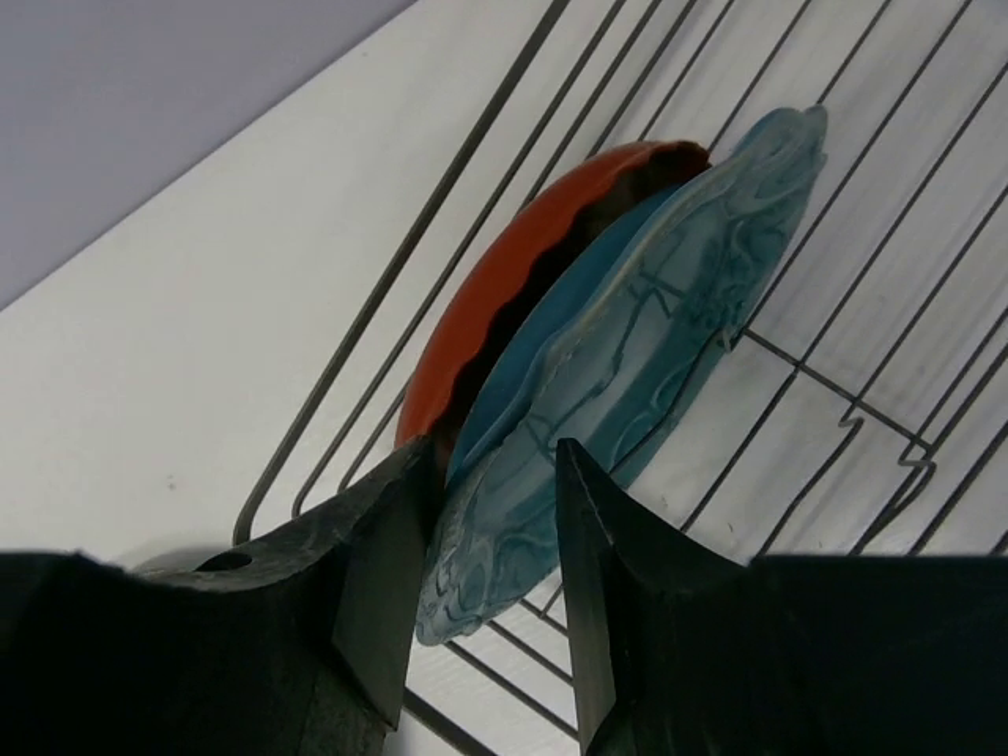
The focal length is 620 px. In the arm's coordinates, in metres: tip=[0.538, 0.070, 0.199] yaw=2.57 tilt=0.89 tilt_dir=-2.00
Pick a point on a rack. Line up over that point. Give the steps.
Rack: at (418, 237)
Where the gripper would land: (493, 452)
Gap right in the picture ≈ -0.079 m
Gap up in the picture ≈ 0.094 m
Picture right, in the arm's axes = (cos(yaw), sin(yaw)) = (cos(2.57), sin(2.57)) = (-0.841, 0.541)
Picture up, in the arm's axes = (-sin(yaw), cos(yaw)) = (-0.541, -0.841)
Move = gap right × picture right + gap up × picture up = -0.079 × (-0.841, 0.541) + 0.094 × (-0.541, -0.841) = (0.016, -0.122) m
New position = tip + move = (0.538, 0.070) + (0.016, -0.122) = (0.554, -0.052) m
Length of the move = √(0.016² + (-0.122)²) = 0.123 m
Already lined up (within 0.02 m)? 0.123 ≥ 0.02, so no
